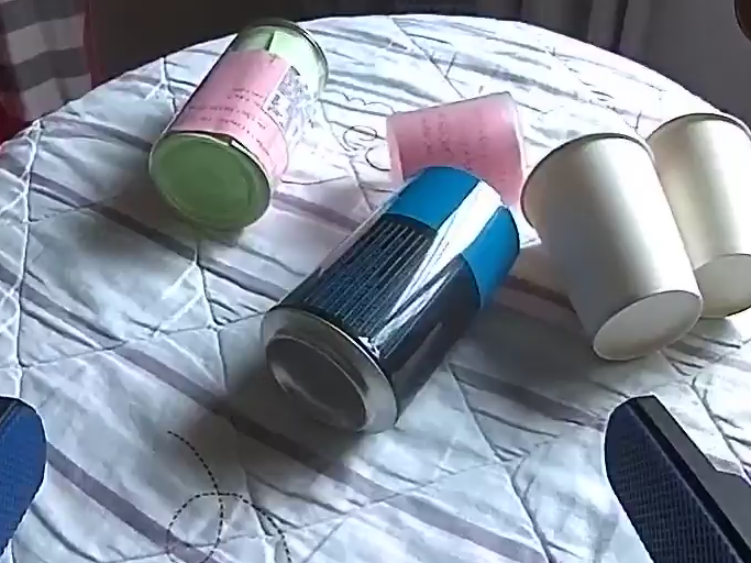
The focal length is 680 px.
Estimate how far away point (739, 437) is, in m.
0.239
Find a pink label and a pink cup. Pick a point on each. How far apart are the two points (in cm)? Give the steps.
Pink label: pixel (253, 96), depth ≈ 34.9 cm
Pink cup: pixel (473, 135), depth ≈ 33.0 cm
Gap in the image plane ≈ 11.3 cm
Depth gap = 34.9 − 33.0 = 1.9 cm
Distance = √(gap in the image plane² + depth gap²) = √(11.3² + 1.9²) = 11.5 cm
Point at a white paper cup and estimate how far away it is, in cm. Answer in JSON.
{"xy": [595, 200], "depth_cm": 27.8}
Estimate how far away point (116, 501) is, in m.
0.235
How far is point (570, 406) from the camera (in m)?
0.262
